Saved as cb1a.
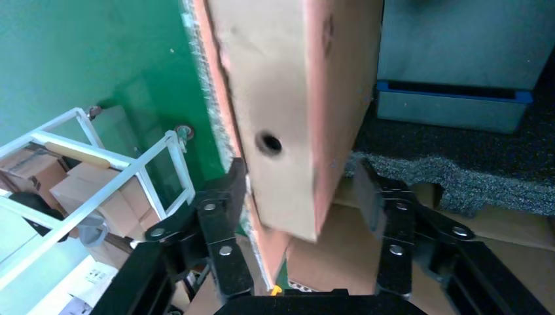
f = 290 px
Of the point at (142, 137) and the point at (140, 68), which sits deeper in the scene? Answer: the point at (142, 137)
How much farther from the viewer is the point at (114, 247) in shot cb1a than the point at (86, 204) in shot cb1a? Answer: 0.58 metres
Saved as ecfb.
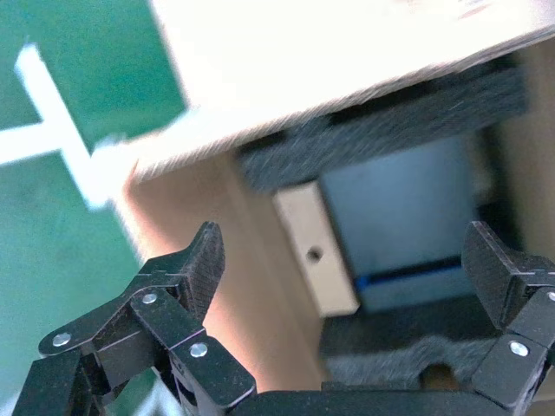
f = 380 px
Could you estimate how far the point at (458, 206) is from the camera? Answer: 0.41 metres
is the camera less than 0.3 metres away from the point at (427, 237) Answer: no
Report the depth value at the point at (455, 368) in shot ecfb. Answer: 0.39 metres
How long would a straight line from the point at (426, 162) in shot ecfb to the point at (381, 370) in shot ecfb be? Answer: 0.24 metres
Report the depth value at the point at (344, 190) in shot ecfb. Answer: 0.44 metres
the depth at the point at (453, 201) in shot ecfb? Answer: 0.41 metres
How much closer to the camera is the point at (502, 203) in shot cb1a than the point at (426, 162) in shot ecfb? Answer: 0.11 metres
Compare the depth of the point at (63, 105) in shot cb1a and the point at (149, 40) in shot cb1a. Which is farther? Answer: the point at (63, 105) in shot cb1a
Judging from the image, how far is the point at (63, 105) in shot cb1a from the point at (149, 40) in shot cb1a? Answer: 1.20 metres
